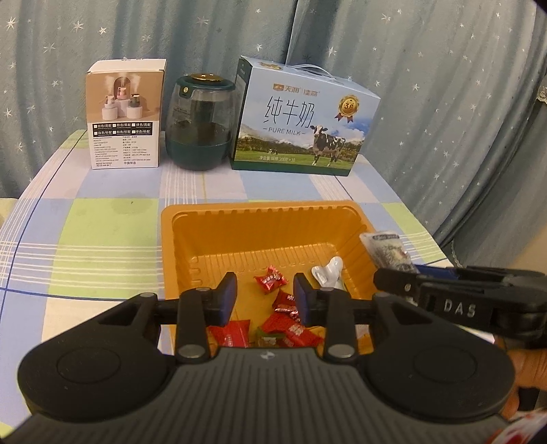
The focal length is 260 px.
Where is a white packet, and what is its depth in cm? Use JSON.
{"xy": [330, 270], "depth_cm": 31.5}
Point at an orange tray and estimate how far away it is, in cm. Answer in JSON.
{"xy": [260, 219], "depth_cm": 31.5}
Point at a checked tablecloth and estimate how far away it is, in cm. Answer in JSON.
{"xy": [85, 222], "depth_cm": 30.2}
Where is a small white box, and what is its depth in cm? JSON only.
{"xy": [127, 113], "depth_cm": 34.7}
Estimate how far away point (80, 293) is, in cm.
23.0
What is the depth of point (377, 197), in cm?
53.7
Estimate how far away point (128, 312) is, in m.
0.08
